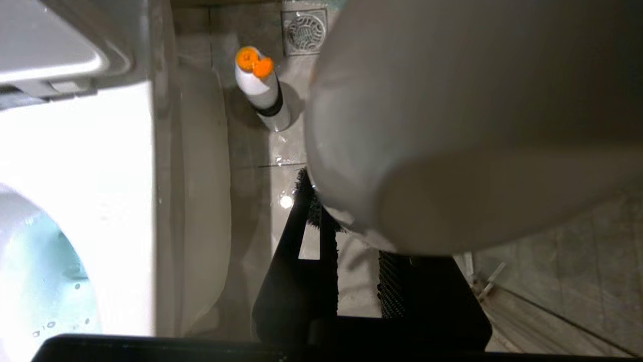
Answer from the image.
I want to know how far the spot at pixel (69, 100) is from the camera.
It's roughly 10.6 in from the lens.

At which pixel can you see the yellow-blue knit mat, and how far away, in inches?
I'd need a view that shows the yellow-blue knit mat, and this one doesn't.

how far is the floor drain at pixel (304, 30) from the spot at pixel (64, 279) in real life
Best guess: 24.5 in.

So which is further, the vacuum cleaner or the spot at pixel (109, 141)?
This photo doesn't show any vacuum cleaner.

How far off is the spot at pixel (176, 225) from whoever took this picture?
Depth: 12.7 in.

